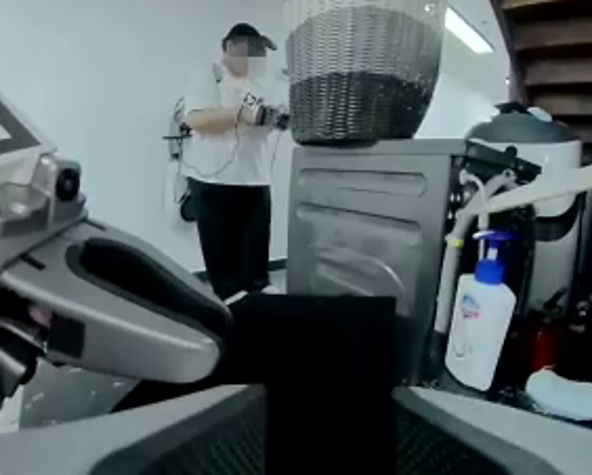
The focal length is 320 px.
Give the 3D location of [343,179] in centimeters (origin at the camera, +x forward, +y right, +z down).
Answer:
(74.6, 11.1, -13.9)

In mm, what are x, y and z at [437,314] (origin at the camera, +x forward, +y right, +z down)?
(565, 269, 149)

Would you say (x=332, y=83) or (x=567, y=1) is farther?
(x=567, y=1)

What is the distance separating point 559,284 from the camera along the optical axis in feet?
3.370

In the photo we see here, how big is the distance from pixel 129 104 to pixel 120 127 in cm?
14.3

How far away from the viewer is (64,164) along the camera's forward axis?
148 millimetres

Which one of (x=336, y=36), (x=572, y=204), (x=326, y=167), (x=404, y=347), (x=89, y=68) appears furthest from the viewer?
(x=89, y=68)

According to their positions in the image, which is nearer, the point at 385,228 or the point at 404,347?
the point at 404,347

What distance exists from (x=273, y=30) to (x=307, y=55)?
1776mm

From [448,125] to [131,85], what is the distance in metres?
2.762

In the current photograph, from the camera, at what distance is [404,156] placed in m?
0.594

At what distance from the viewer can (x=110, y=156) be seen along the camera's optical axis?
5.539ft

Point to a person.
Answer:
[229, 167]

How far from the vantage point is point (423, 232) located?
573 mm

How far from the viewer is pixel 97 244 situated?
0.161 meters

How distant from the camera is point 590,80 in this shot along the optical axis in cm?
128.3

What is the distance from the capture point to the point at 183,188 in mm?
1966

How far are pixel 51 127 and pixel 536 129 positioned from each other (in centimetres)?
233.3
